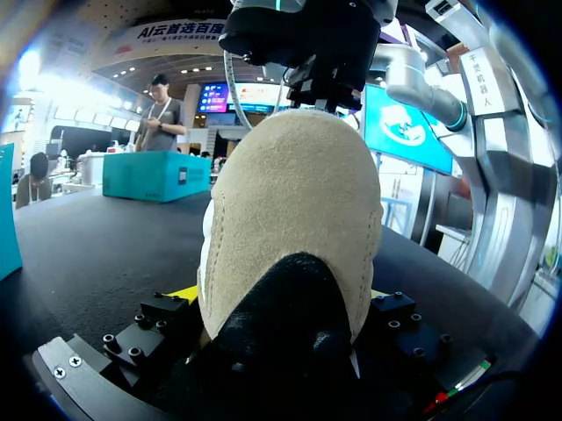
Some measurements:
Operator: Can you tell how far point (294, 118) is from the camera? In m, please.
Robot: 0.066m
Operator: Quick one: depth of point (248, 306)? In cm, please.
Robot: 5.6cm
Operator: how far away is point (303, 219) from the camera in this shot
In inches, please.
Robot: 2.6in
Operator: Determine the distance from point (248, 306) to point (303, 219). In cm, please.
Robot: 3.6cm
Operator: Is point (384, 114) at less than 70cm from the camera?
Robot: nope
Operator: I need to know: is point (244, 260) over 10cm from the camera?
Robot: nope
